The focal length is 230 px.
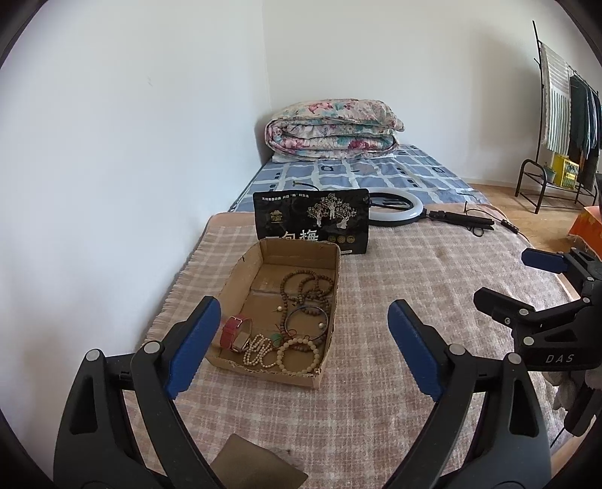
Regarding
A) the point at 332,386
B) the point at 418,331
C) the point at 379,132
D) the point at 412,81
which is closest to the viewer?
the point at 418,331

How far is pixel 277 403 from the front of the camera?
9.85 inches

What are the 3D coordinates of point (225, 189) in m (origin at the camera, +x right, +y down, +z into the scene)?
(-0.272, -0.172, 0.782)

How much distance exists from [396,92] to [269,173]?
3.761 ft

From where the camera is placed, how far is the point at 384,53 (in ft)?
3.877

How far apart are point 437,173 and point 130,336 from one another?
50.55 inches

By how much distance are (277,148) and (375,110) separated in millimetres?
553

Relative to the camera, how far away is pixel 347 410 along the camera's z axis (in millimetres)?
235

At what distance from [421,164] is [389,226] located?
0.765m

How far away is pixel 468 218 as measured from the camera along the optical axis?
54.1cm

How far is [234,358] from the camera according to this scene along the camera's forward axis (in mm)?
305

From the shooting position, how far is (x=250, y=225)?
641 millimetres

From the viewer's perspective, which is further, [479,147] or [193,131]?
[479,147]

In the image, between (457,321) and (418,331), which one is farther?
(457,321)

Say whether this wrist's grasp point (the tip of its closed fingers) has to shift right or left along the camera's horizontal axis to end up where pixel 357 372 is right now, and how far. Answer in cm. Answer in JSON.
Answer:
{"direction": "right", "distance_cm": 7.8}

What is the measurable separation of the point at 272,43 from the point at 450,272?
1.714 m

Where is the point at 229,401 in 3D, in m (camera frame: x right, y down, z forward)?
(-0.099, 0.225, 0.250)

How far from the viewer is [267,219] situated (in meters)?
0.484

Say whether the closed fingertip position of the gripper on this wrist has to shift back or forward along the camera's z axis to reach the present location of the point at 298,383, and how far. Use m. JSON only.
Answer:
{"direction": "forward", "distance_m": 0.120}

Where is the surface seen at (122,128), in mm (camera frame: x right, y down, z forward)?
(-326, -197, 292)

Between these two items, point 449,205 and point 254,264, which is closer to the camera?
point 254,264

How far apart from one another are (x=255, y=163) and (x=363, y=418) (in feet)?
3.731

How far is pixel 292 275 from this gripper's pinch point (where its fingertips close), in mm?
321

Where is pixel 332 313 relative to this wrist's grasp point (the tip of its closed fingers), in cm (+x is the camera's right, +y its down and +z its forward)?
(4.3, 6.9, 17.5)

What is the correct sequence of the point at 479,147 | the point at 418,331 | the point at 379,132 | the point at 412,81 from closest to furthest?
the point at 418,331 → the point at 379,132 → the point at 412,81 → the point at 479,147

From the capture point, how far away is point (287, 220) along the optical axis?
18.94 inches

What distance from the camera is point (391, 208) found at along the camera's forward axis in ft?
2.173
